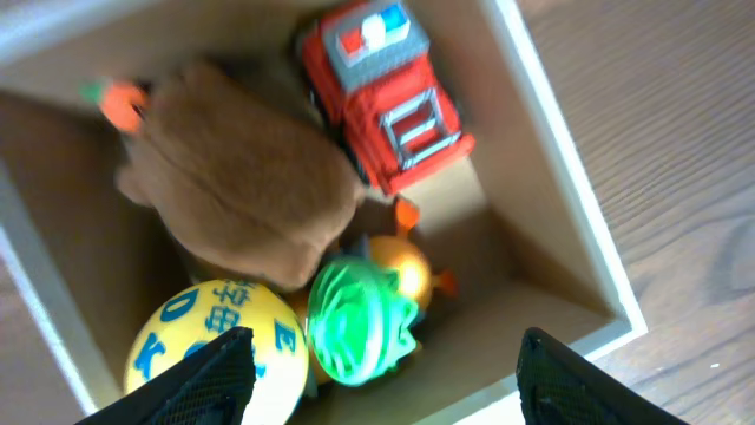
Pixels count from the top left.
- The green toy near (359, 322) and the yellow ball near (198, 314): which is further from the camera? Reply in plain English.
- Of the two, the green toy near (359, 322) and the yellow ball near (198, 314), the farther is the green toy.
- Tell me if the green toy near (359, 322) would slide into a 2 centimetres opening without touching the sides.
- no
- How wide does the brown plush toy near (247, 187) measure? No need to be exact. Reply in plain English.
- The brown plush toy near (247, 187) has a width of 10 centimetres.
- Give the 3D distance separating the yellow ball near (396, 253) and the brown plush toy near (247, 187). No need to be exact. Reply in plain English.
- Going straight from the yellow ball near (396, 253) to the brown plush toy near (247, 187) covers 8 centimetres.
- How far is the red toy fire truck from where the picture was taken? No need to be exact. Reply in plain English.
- The camera is separated from the red toy fire truck by 16 centimetres.
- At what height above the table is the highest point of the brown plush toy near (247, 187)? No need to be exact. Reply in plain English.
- Measured up from the table, the highest point of the brown plush toy near (247, 187) is at 7 centimetres.
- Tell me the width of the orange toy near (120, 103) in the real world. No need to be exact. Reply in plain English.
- From the image, the width of the orange toy near (120, 103) is estimated at 2 centimetres.
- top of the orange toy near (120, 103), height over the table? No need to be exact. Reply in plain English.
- Measured up from the table, the highest point of the orange toy near (120, 103) is at 6 centimetres.
